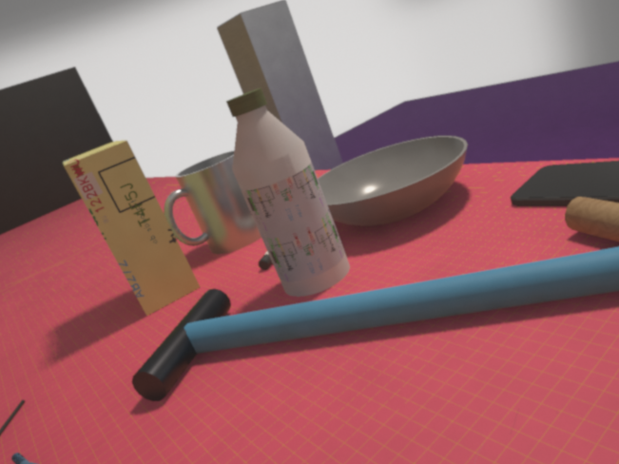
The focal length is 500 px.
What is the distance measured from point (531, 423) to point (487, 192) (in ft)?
0.992

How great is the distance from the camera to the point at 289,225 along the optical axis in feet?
1.312

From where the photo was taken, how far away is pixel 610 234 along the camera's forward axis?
1.049 feet

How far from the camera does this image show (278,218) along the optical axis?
399 mm

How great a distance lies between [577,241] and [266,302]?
253 mm

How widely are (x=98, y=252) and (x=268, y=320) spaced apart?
1.979 ft

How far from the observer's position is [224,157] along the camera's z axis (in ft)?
2.098

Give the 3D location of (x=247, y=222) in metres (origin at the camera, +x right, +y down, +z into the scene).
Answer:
(-0.074, -0.012, 0.600)

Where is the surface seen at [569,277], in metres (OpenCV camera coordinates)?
(0.149, 0.026, 0.279)

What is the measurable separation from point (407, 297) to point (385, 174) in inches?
11.94

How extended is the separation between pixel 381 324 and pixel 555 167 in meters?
0.256

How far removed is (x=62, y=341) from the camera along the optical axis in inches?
20.98

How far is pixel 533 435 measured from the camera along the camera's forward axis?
0.712 feet

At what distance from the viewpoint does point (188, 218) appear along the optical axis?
85.4 centimetres

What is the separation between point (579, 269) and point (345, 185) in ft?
1.126

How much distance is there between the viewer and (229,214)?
0.589m

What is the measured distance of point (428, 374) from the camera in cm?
27.8

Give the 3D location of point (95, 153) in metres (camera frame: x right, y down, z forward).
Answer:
(-0.199, -0.073, 0.468)
